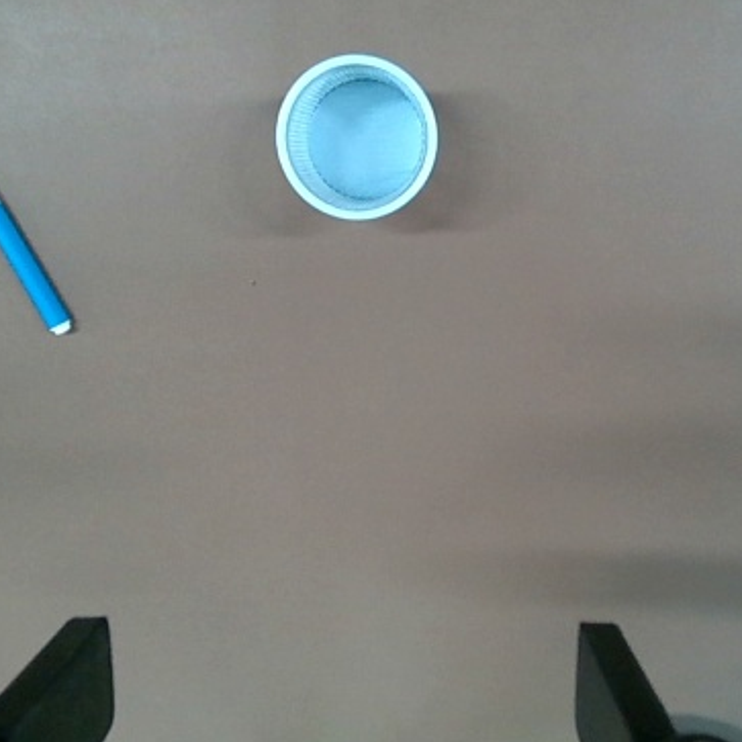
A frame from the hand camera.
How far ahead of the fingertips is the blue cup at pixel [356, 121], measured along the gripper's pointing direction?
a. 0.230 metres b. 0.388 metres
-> b
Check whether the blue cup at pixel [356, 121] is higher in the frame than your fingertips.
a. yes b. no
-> a
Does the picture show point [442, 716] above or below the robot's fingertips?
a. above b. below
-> b
